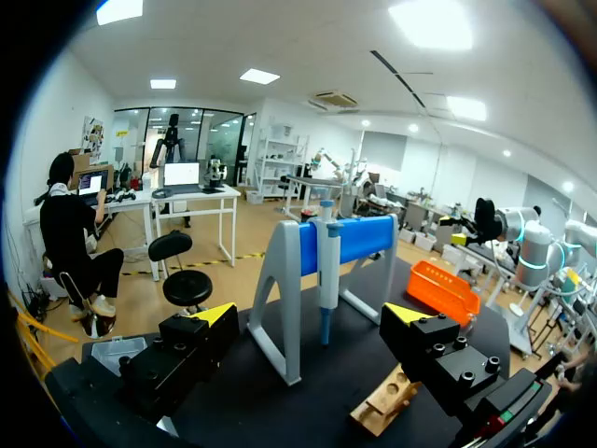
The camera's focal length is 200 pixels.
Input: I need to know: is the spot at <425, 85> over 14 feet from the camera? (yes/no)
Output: No.
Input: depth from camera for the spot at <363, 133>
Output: It's roughly 18.8 feet from the lens.
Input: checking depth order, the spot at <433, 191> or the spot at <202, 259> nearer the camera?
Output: The spot at <202, 259>, by the look of it.
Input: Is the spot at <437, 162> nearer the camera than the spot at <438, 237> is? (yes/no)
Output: No.
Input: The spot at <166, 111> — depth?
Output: About 11.4 feet.
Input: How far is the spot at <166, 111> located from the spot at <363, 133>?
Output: Best guess: 19.7 feet.
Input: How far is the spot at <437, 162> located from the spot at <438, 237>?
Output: That's roughly 7.3 feet.
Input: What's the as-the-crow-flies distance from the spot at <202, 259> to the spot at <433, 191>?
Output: Roughly 17.2 feet.
